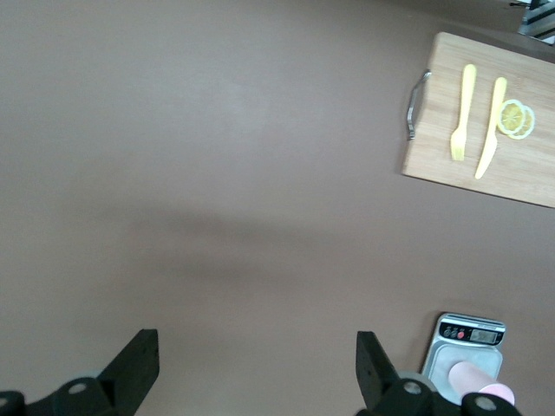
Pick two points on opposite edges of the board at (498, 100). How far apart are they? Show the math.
True size ≈ 24.2 cm
Edge pixels: (477, 191), (510, 51)
Apparent size = √((510 - 477)² + (191 - 51)²) = 144 px
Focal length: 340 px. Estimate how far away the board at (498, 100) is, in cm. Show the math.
Distance from the camera = focal length · true size / apparent size = 340 · 24.2 / 144 = 57.1 cm
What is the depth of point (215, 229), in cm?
56.3
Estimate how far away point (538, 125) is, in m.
0.601
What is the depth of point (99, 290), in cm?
55.6
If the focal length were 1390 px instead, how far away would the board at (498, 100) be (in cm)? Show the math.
Distance from the camera = focal length · true size / apparent size = 1390 · 24.2 / 144 = 233.6 cm
